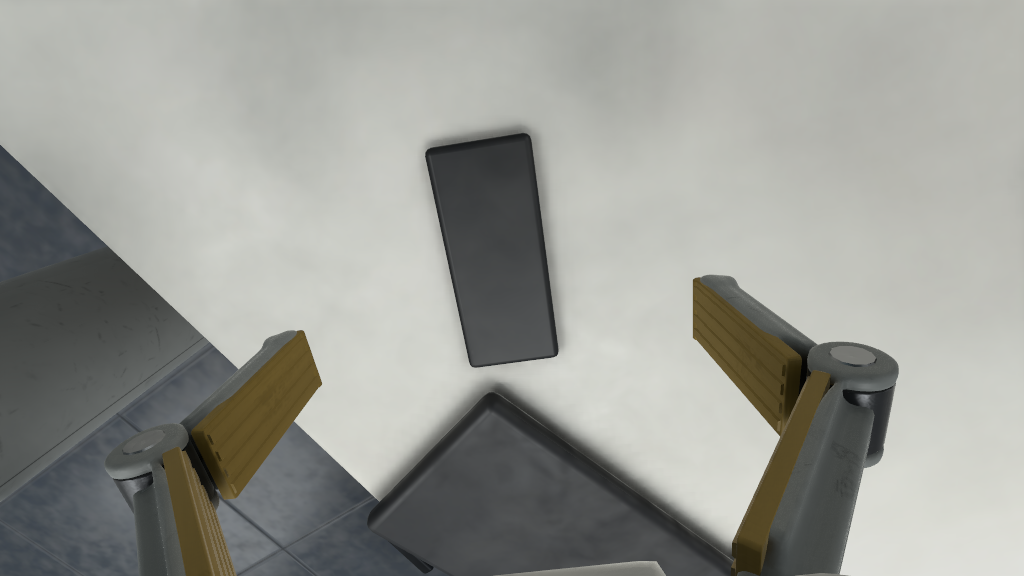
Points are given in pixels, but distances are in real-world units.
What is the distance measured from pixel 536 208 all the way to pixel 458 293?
0.212ft

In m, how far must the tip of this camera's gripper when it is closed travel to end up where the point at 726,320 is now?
0.08

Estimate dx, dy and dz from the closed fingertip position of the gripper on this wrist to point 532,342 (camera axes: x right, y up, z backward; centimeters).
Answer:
(1.7, -1.5, -9.5)

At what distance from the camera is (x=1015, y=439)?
30.3 centimetres

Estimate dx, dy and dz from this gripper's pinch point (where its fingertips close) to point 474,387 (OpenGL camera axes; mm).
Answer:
(-19, -46, -115)

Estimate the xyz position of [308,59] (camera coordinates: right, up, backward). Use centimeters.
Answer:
(-9.9, 11.1, -21.9)

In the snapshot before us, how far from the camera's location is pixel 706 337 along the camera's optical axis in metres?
0.16

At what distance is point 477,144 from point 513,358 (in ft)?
0.41

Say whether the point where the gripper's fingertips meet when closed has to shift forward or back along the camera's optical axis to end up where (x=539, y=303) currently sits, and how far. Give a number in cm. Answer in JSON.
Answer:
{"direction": "forward", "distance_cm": 8.6}

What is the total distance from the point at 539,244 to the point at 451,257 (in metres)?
0.05

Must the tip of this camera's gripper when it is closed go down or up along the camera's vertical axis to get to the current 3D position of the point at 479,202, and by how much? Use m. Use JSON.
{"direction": "up", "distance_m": 0.061}

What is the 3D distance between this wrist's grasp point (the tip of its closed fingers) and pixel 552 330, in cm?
9.7

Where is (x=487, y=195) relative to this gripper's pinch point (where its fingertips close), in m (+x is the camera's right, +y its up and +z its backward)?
(-0.008, 0.065, -0.063)

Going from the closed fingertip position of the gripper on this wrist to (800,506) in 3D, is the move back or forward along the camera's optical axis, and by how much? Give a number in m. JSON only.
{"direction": "back", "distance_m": 0.099}

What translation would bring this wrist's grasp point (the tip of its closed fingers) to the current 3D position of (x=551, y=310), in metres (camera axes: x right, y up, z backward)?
(0.028, 0.004, -0.088)

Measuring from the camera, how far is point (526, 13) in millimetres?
212

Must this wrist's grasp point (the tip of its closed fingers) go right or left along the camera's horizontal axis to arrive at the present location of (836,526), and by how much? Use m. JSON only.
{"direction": "right", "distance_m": 0.058}

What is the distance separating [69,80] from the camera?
0.22m

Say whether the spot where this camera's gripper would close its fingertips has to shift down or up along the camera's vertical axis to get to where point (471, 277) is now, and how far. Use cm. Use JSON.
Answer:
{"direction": "up", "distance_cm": 2.3}

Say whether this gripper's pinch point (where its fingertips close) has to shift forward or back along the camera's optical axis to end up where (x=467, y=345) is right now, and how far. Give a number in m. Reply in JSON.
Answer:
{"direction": "forward", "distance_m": 0.096}
